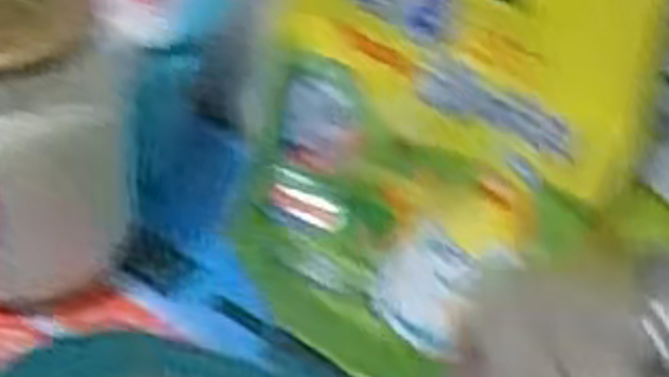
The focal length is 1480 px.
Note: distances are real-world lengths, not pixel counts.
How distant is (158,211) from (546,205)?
16.1cm

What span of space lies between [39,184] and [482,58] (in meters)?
0.160

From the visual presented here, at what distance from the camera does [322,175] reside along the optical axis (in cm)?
53.8

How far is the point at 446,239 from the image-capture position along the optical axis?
20.42 inches

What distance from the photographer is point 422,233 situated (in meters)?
0.522

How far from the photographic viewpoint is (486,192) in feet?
1.679

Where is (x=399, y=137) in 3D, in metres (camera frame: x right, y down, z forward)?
(0.023, -0.018, 0.521)

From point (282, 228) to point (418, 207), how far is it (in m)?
0.057

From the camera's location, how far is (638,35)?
0.453 meters

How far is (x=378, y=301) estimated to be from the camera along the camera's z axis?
533mm

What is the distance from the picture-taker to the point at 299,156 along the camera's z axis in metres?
0.542

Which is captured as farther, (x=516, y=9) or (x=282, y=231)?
(x=282, y=231)

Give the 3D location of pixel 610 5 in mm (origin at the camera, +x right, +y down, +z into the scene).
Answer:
(85, -57, 454)

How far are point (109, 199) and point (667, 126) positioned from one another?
209 mm

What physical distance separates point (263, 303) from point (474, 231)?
90 millimetres

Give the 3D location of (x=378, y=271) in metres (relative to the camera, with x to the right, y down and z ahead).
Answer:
(0.016, 0.030, 0.530)

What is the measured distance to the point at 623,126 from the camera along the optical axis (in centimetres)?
48.0

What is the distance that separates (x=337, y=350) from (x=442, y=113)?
0.098 m

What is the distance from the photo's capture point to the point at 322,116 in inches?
21.19

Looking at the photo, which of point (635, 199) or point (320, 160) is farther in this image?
point (320, 160)
